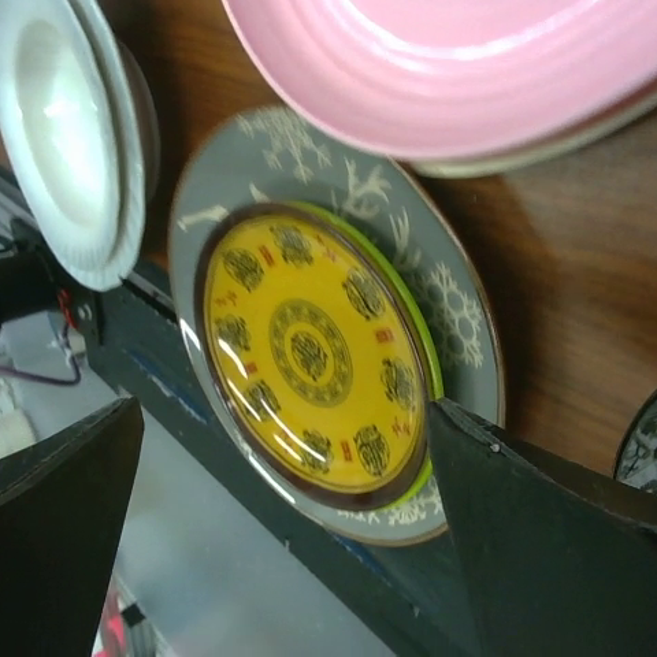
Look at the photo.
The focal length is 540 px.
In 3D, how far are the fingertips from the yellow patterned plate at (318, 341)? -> Approximately 104 mm.
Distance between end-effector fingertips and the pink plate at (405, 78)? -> Approximately 112 mm.
